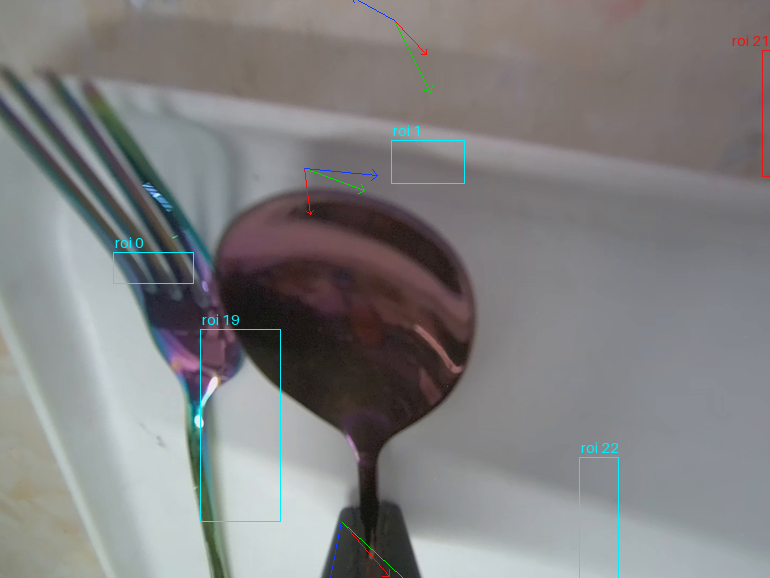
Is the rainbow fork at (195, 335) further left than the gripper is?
yes
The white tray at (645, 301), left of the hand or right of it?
right
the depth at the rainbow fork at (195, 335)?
~0.07m
